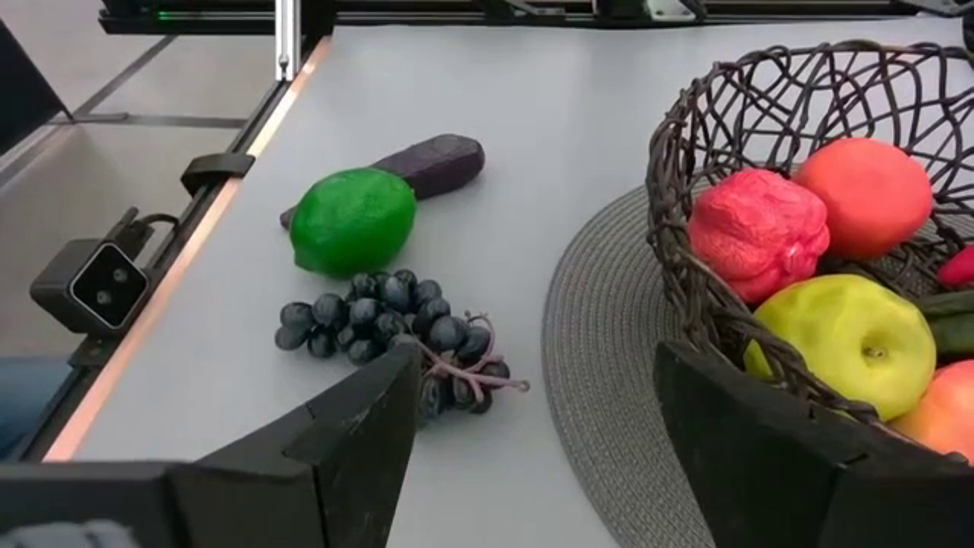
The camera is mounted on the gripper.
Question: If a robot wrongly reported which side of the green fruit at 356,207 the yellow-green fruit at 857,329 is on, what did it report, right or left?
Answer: left

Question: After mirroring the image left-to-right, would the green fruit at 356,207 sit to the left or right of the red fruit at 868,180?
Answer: right

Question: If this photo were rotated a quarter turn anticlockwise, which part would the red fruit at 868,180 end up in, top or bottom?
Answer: top

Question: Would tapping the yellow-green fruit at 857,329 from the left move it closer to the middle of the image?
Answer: no

